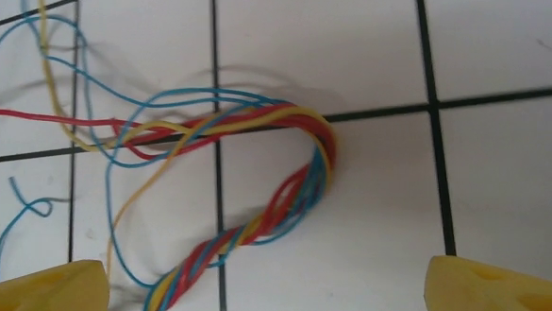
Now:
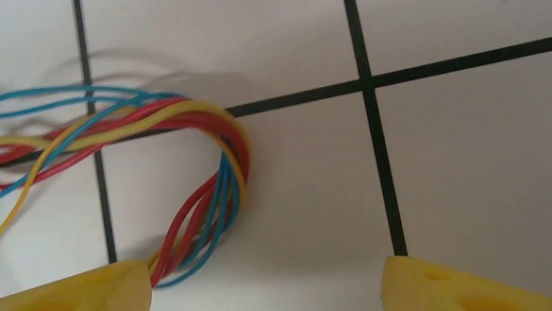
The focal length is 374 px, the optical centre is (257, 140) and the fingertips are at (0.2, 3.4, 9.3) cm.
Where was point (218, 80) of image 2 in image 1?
[317, 94]
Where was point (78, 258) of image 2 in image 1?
[196, 217]
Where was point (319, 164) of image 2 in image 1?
[389, 165]
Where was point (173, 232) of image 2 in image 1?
[274, 201]
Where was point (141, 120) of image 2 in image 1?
[258, 118]
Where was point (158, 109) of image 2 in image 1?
[272, 110]
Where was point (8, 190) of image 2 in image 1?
[154, 159]
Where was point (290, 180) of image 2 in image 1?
[365, 174]
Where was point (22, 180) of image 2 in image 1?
[166, 153]
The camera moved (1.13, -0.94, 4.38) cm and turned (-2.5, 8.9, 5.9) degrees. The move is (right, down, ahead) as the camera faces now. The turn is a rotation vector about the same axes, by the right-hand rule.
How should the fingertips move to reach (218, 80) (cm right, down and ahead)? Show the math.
Match in image 1: (317, 94)
Lens distortion: small
With the camera's turn undone = (317, 94) rotated by (2.5, -8.9, -5.9) degrees = (253, 75)
Disparity in x = 253 - 218 = 35 px
Pixels from centre = 253 - 257 = -4 px
Depth = (focal length * move right - pixels from centre * move ahead) / disparity = (374 * 1.13 - (-4) * 4.38) / 35 = (422.62 - (-17.52)) / 35 = 440.14 / 35 = 12.6 cm
Right of the camera = (x - centre x) * depth / focal length = (218 - 257) * 12.6 / 374 = -1.3 cm
Down from the camera = (y - centre y) * depth / focal length = (80 - 140) * 12.6 / 374 = -2.0 cm
From the fingertips = (right, down, depth) - fingertips = (-1.3, -2.0, 12.6) - (0.2, 3.4, 9.3) = (-1.5, -5.4, 3.3) cm
If I closed now, would that point be between the fingertips? no
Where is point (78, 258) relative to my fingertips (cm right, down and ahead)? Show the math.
Match in image 1: (196, 217)
Lens distortion: small
With the camera's turn undone = (196, 217) rotated by (2.5, -8.9, -5.9) degrees = (143, 212)
Disparity in x = 143 - 78 = 65 px
Pixels from centre = 143 - 257 = -114 px
Depth = (focal length * move right - pixels from centre * move ahead) / disparity = (374 * 1.13 - (-114) * 4.38) / 65 = (422.62 - (-499.32)) / 65 = 921.94 / 65 = 14.2 cm
Right of the camera = (x - centre x) * depth / focal length = (78 - 257) * 14.2 / 374 = -6.8 cm
Down from the camera = (y - centre y) * depth / focal length = (258 - 140) * 14.2 / 374 = 4.5 cm
From the fingertips = (right, down, depth) - fingertips = (-6.8, 4.5, 14.2) - (0.2, 3.4, 9.3) = (-7.0, 1.1, 4.9) cm
If I closed now, would that point be between the fingertips? no
